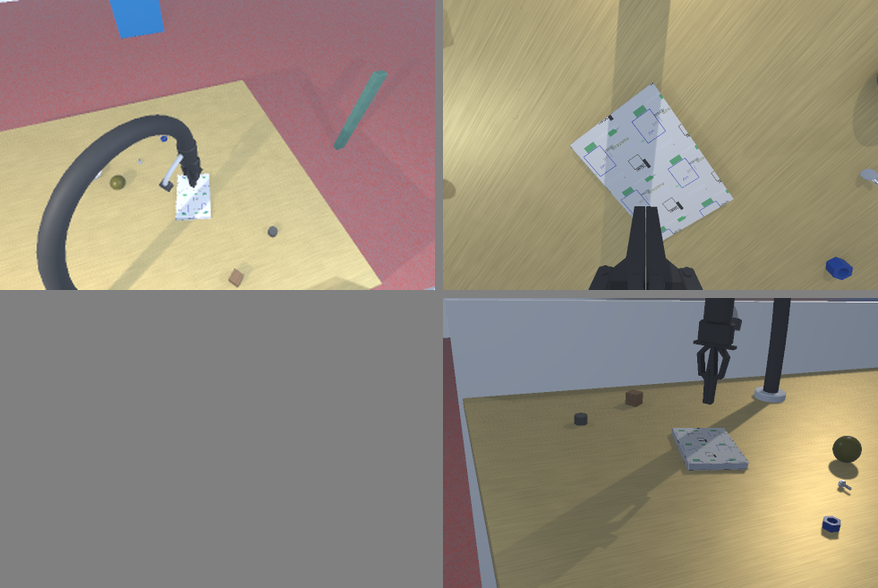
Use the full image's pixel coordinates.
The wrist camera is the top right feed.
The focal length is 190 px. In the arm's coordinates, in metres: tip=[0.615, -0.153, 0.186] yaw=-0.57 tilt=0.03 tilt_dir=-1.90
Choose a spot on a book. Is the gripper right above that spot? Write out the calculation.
Book: pixel (652, 163)
Where the gripper would land: (644, 169)
Error right in the picture: about 0.010 m
Error up in the picture: about 0.009 m
Picture right, in the arm's axes = (cos(yaw), sin(yaw)) = (cos(-0.57), sin(-0.57)) = (0.842, -0.540)
Picture up, in the arm's axes = (-sin(yaw), cos(yaw)) = (0.540, 0.842)
Move = error right * picture right + error up * picture up = 0.010 * (0.842, -0.540) + 0.009 * (0.540, 0.842) = (0.013, 0.002) m
New position = tip + move = (0.615, -0.153) + (0.013, 0.002) = (0.628, -0.151) m
Distance to move = sqrt(0.013^2 + 0.002^2) = 0.013 m
Lined up (within 0.02 m)? 0.013 < 0.02, so yes
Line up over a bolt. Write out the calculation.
Bolt: pixel (871, 176)
Where the gripper would land: (644, 169)
Error right in the picture: about 0.283 m
Error up in the picture: about -0.008 m
Picture right, in the arm's axes = (cos(yaw), sin(yaw)) = (cos(-0.57), sin(-0.57)) = (0.842, -0.540)
Picture up, in the arm's axes = (-sin(yaw), cos(yaw)) = (0.540, 0.842)
Move = error right * picture right + error up * picture up = 0.283 * (0.842, -0.540) + (-0.008) * (0.540, 0.842) = (0.234, -0.160) m
New position = tip + move = (0.615, -0.153) + (0.234, -0.160) = (0.849, -0.313) m
Distance to move = sqrt(0.234^2 + (-0.160)^2) = 0.283 m
Lined up already (within 0.02 m)? 0.283 >= 0.02, so no
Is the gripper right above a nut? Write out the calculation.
Nut: pixel (836, 266)
Where the gripper would land: (644, 169)
Error right in the picture: about 0.280 m
Error up in the picture: about -0.153 m
Picture right, in the arm's axes = (cos(yaw), sin(yaw)) = (cos(-0.57), sin(-0.57)) = (0.842, -0.540)
Picture up, in the arm's axes = (-sin(yaw), cos(yaw)) = (0.540, 0.842)
Move = error right * picture right + error up * picture up = 0.280 * (0.842, -0.540) + (-0.153) * (0.540, 0.842) = (0.153, -0.280) m
New position = tip + move = (0.615, -0.153) + (0.153, -0.280) = (0.768, -0.433) m
Distance to move = sqrt(0.153^2 + (-0.280)^2) = 0.319 m
Lined up (within 0.02 m)? 0.319 >= 0.02, so no
